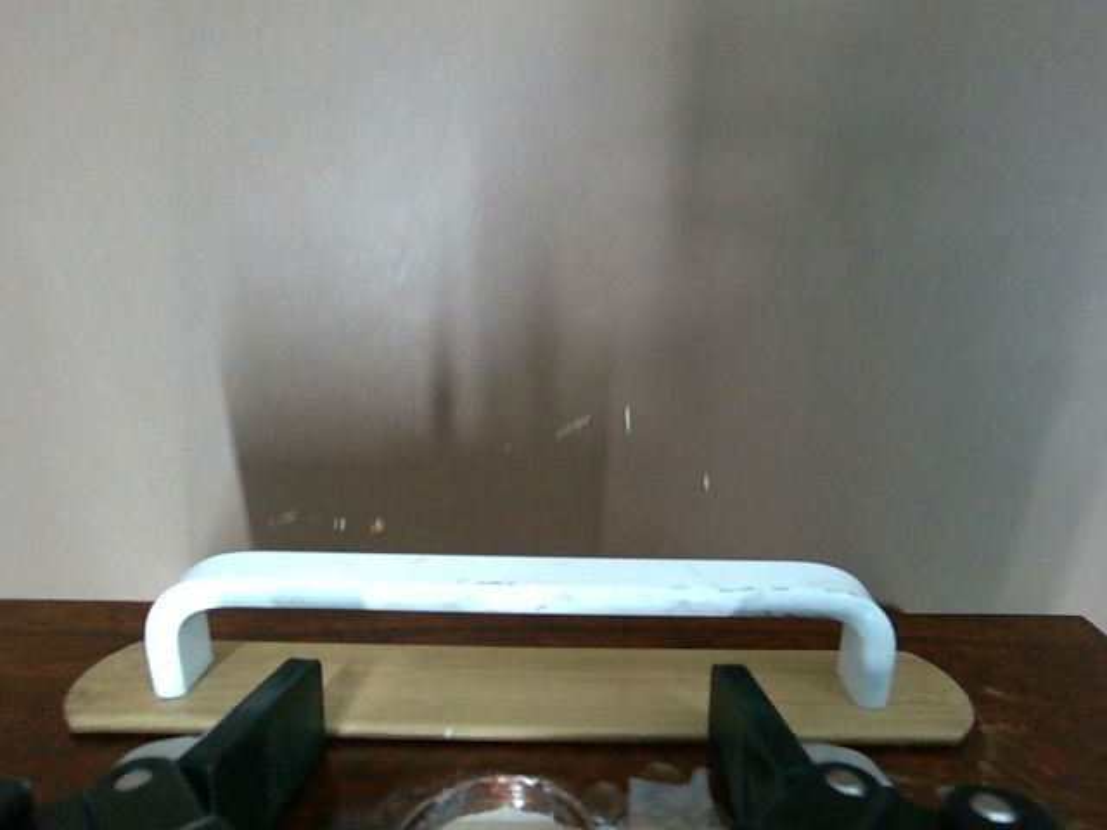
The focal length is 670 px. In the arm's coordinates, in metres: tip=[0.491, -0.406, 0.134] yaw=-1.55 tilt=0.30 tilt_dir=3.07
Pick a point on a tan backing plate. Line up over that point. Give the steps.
Tan backing plate: pixel (519, 689)
Where the gripper would land: (542, 441)
Error right in the image ≈ -0.001 m
Error up in the image ≈ -0.012 m
Image right, in the arm's axes = (cos(yaw), sin(yaw)) = (cos(-1.55), sin(-1.55)) = (0.021, -1.000)
Image up, in the arm's axes = (-sin(yaw), cos(yaw)) = (1.000, 0.021)
Move = error right × image right + error up × image up = -0.001 × (0.021, -1.000) + (-0.012) × (1.000, 0.021) = (-0.012, 0.001) m
Goal = tip + move = (0.491, -0.406) + (-0.012, 0.001) = (0.479, -0.405) m
Length of the move = √((-0.012)² + 0.001²) = 0.012 m
Lined up already (within 0.02 m)? 0.012 < 0.02, so yes
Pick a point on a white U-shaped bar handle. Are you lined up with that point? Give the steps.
White U-shaped bar handle: pixel (519, 587)
Where the gripper would land: (542, 441)
Error right in the image ≈ 0.001 m
Error up in the image ≈ 0.024 m, ignoring height (the point only appears below the landing spot because of the viewpoint)
Image right, in the arm's axes = (cos(yaw), sin(yaw)) = (cos(-1.55), sin(-1.55)) = (0.021, -1.000)
Image up, in the arm's axes = (-sin(yaw), cos(yaw)) = (1.000, 0.021)
Move = error right × image right + error up × image up = 0.001 × (0.021, -1.000) + 0.024 × (1.000, 0.021) = (0.024, 0.000) m
Goal = tip + move = (0.491, -0.406) + (0.024, 0.000) = (0.515, -0.406) m
Length of the move = √(0.024² + 0.000²) = 0.024 m
Lined up (within 0.02 m)? 0.024 ≥ 0.02, so no
